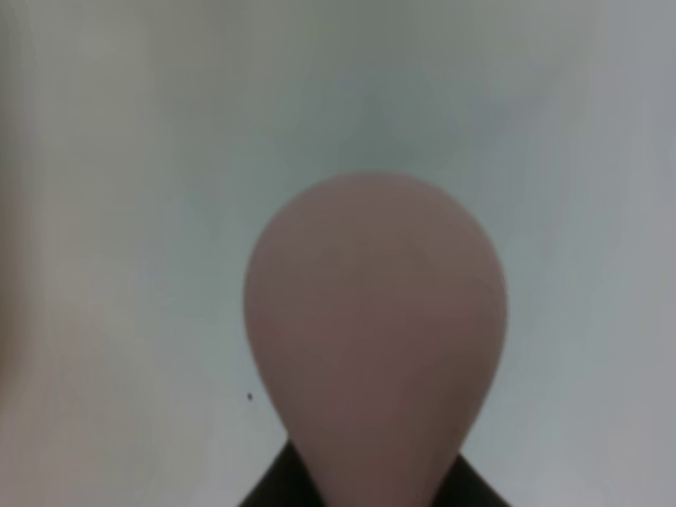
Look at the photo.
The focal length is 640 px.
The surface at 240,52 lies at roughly 28.3 centimetres from the camera.
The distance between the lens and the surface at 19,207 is 29.1 centimetres.
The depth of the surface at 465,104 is 28.6 centimetres.
